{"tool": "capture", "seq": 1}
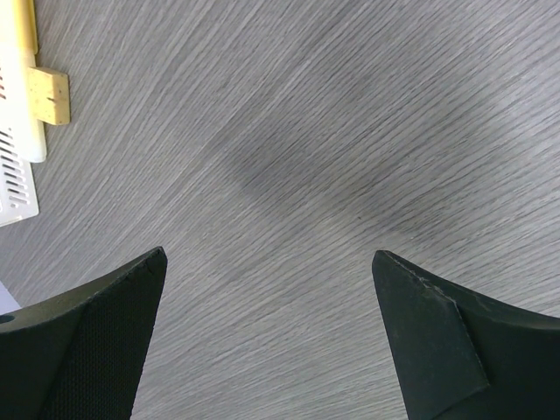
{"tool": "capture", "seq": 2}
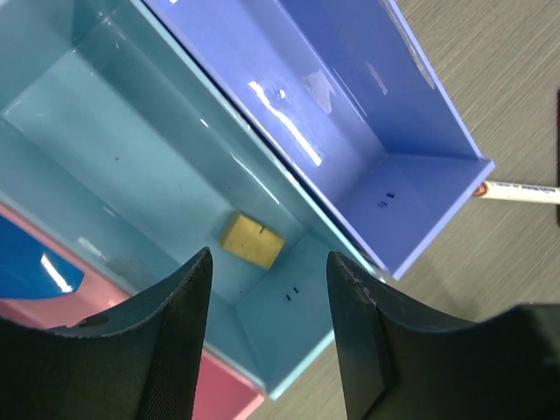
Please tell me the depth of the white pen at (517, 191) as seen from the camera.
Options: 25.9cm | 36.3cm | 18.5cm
25.9cm
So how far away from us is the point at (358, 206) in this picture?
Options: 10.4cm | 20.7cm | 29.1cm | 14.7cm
20.7cm
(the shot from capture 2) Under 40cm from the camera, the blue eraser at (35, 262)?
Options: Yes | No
Yes
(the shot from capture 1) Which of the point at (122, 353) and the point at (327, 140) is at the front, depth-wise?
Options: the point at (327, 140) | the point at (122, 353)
the point at (122, 353)
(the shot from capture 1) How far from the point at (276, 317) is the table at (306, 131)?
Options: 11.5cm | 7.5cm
11.5cm
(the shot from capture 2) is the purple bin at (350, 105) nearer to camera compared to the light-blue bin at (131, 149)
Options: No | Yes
No
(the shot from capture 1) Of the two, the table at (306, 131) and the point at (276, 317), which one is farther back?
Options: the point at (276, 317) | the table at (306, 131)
the point at (276, 317)
